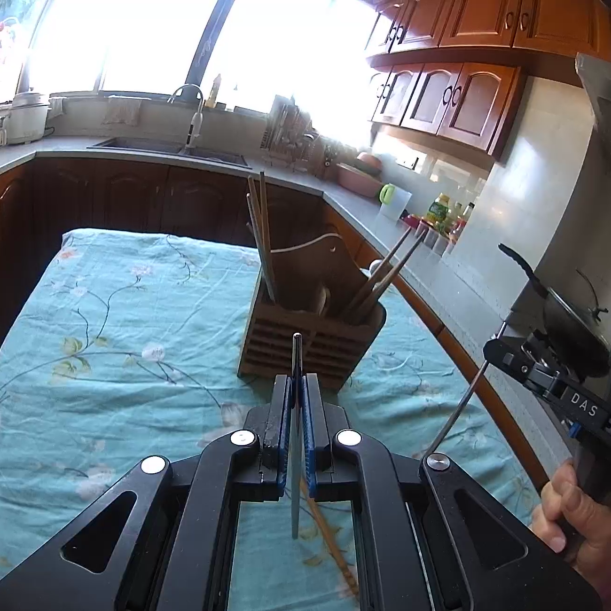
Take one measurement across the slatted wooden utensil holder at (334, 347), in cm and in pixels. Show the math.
Physical size ≈ 14.5 cm
Opposite edges: (246, 325), (366, 351)
Size in pixels = √((366 - 246)² + (351 - 325)²) = 123 px
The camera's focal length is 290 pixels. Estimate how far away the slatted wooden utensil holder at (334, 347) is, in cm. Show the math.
Distance from the camera = focal length · physical size / size in pixels = 290 · 14.5 / 123 = 34.2 cm
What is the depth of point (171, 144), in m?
1.338
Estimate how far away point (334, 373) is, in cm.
36.1
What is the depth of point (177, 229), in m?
1.240
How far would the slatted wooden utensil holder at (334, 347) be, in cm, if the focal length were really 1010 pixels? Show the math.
Distance from the camera = focal length · physical size / size in pixels = 1010 · 14.5 / 123 = 119.1 cm
